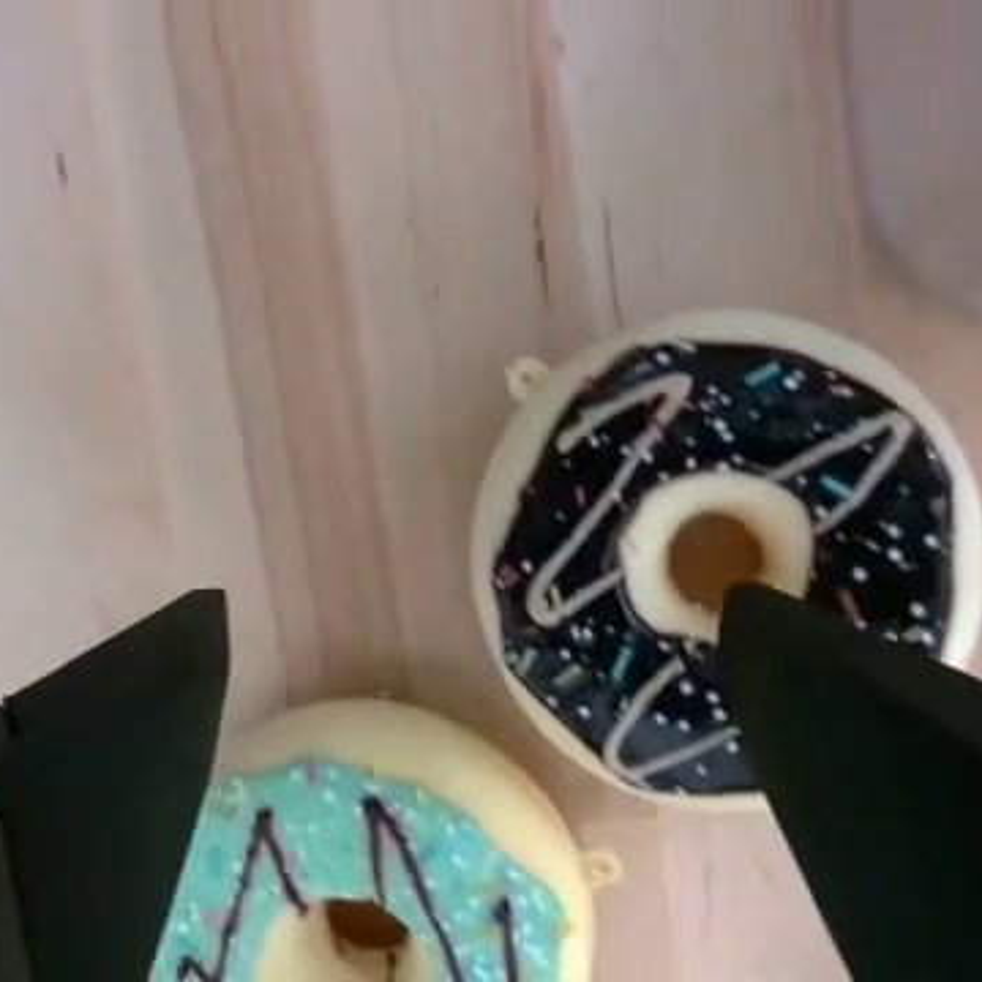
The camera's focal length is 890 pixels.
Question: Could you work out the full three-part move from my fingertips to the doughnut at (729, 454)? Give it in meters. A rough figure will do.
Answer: 0.04 to the right, 0.01 up and 0.03 forward

